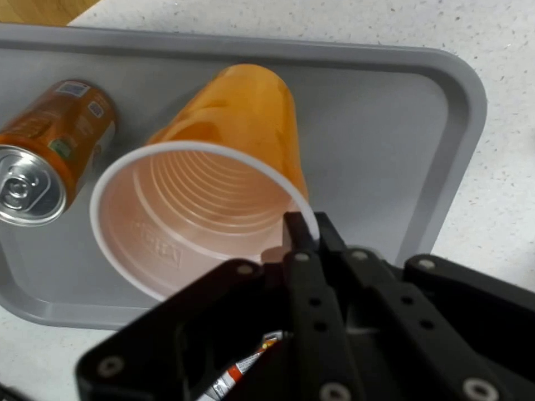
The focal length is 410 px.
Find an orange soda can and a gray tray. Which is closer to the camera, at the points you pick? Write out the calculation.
Orange soda can: at (30, 166), depth: about 21.9 cm
Gray tray: at (392, 103), depth: about 29.8 cm
Compare the depths: 21.9 < 29.8
Answer: orange soda can
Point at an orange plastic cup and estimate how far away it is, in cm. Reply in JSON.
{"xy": [193, 196], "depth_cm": 20.8}
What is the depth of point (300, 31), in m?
0.275
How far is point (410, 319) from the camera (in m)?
0.088
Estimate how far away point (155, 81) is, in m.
0.295
